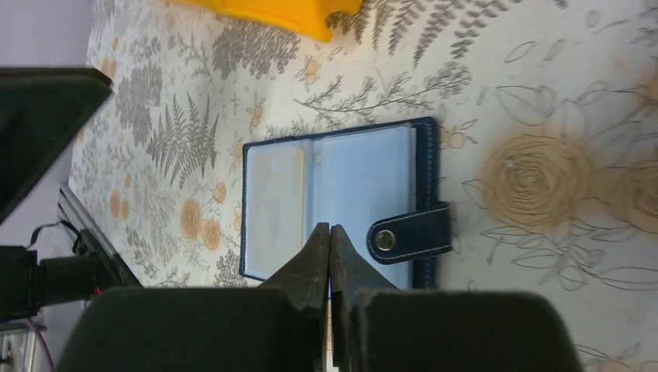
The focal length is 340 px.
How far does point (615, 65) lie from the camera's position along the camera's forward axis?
0.126 metres

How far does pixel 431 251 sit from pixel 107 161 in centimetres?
51.7

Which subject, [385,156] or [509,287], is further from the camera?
[385,156]

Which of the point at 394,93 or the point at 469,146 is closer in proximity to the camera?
the point at 469,146

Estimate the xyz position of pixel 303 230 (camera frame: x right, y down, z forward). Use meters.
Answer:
(-0.019, 0.026, 0.215)

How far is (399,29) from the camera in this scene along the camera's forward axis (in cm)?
18.7

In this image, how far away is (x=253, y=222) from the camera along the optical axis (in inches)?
9.74

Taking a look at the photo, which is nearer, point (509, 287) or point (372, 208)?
point (509, 287)

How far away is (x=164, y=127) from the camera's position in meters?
0.373

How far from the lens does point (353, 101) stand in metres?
0.206

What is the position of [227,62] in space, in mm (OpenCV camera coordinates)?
(-93, -113, 297)

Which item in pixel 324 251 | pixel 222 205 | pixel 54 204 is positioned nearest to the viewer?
pixel 324 251

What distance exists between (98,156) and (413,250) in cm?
55.7

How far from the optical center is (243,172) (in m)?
0.264

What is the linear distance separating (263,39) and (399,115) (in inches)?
5.74

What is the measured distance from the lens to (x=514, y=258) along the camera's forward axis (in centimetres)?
14.6

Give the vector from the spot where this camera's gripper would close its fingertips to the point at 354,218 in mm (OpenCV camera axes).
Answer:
(14, -2, 41)

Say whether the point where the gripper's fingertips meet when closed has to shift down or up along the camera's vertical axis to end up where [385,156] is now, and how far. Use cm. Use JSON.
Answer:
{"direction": "up", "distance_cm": 3.6}

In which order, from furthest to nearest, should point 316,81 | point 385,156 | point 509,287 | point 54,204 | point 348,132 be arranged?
point 54,204
point 316,81
point 348,132
point 385,156
point 509,287

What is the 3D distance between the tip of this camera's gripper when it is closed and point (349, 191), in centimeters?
4.7

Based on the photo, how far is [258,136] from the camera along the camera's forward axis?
26.4 centimetres

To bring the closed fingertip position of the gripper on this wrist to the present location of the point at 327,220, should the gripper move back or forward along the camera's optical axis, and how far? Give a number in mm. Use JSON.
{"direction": "forward", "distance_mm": 54}

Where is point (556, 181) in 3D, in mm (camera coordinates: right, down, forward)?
(92, -3, 137)

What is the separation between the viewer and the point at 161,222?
368 millimetres

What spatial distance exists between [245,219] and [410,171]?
14.4 centimetres

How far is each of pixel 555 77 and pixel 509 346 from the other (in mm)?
147

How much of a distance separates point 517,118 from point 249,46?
0.217 m
